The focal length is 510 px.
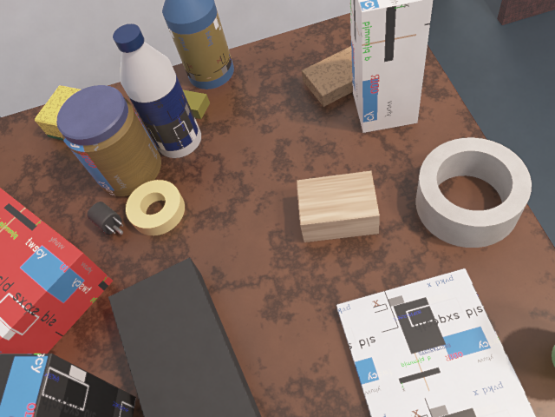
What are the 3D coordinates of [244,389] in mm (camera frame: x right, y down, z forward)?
(-30, 165, 468)

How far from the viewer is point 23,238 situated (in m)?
0.553

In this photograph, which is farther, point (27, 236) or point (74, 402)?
point (27, 236)

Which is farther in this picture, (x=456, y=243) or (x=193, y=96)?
(x=193, y=96)

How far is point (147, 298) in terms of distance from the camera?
52.9 cm

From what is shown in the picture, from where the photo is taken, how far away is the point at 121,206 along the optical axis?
650 mm

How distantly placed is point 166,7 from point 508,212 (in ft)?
1.531

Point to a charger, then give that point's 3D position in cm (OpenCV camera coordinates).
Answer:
(105,218), at (-20.4, 1.2, 60.7)

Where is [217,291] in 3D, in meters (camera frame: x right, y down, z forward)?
(-0.067, 0.092, 0.570)

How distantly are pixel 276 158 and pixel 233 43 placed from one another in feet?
1.745

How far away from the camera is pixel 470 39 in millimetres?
1801

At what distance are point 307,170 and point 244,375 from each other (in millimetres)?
256

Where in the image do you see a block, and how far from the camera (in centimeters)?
(337, 207), 55.3 centimeters

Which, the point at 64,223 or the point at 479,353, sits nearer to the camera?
the point at 479,353

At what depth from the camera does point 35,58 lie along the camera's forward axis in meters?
1.002

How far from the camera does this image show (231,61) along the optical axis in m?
0.731

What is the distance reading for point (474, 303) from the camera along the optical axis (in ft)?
1.668

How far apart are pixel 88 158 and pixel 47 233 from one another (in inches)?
3.75

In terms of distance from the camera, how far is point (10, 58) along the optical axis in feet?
3.246
